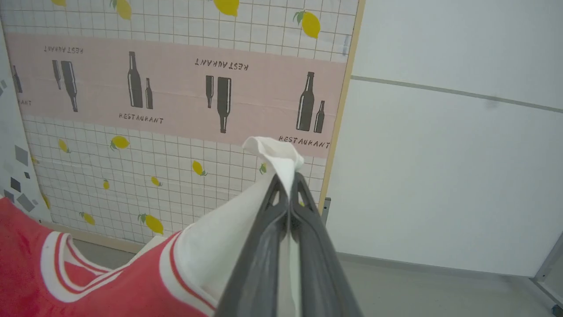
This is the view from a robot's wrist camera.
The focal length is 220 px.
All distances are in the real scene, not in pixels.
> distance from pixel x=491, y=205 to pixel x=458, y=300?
456 millimeters
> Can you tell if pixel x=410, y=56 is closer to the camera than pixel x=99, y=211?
Yes
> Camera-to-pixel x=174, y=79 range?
716 millimeters
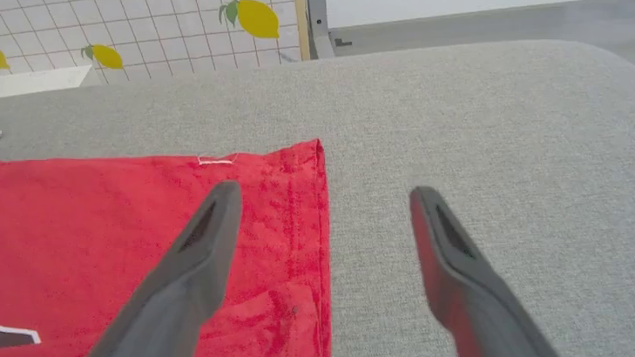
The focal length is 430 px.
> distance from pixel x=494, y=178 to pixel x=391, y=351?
140 millimeters
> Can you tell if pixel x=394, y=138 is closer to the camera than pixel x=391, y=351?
No
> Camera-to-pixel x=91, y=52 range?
890 millimeters
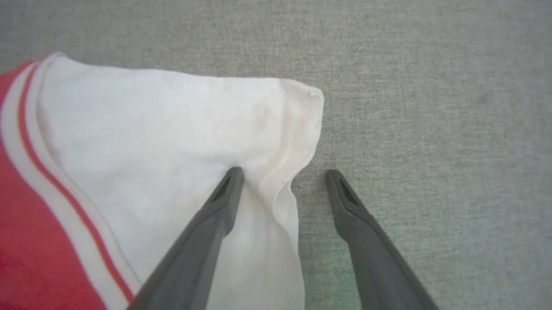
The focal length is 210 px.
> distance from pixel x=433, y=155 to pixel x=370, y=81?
45 millimeters
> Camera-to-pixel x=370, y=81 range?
101 millimeters
